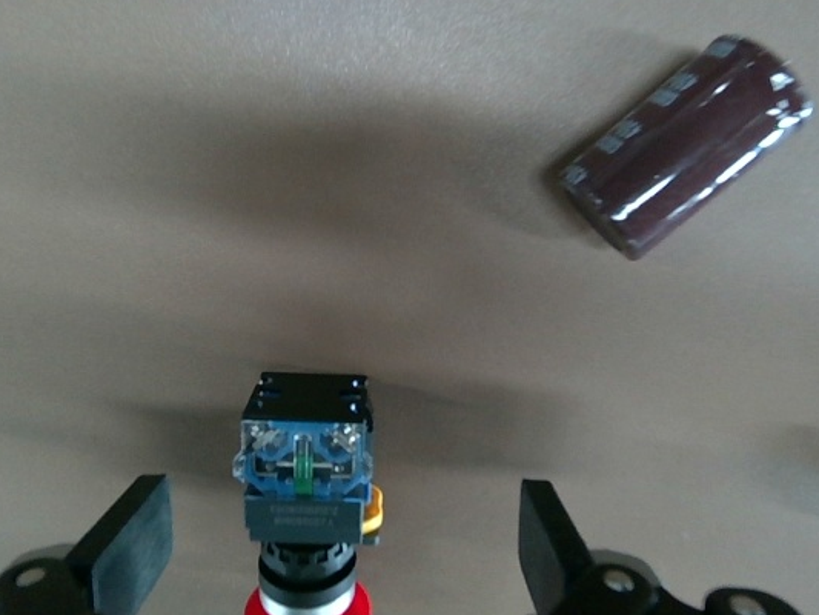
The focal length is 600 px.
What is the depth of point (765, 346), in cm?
17.9
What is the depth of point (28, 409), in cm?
18.1
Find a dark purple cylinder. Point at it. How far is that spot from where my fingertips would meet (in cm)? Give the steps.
Where the fingertips would meet: pixel (350, 492), depth ≈ 16.4 cm
Dark purple cylinder: pixel (735, 100), depth ≈ 13.6 cm
Forward = object depth − fingertip depth = 13.6 − 16.4 = -2.8 cm
Right of the fingertips ≈ 9.1 cm
Down from the fingertips ≈ -10.0 cm
Total distance = √(forward² + right² + down²) = √((-2.8)² + 9.1² + (-10.0)²) = 13.8 cm
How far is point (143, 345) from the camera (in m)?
0.175
